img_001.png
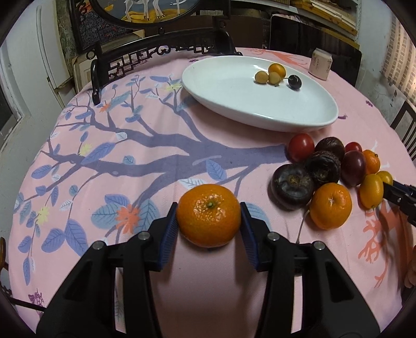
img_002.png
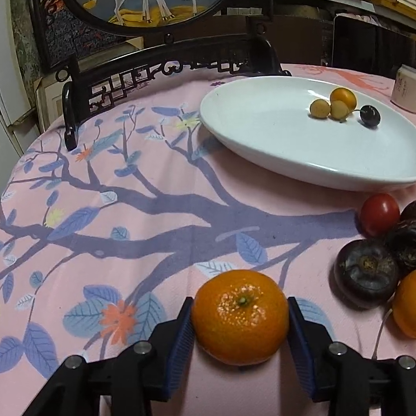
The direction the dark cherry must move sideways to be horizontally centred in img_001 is left.
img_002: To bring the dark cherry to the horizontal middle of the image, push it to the left.
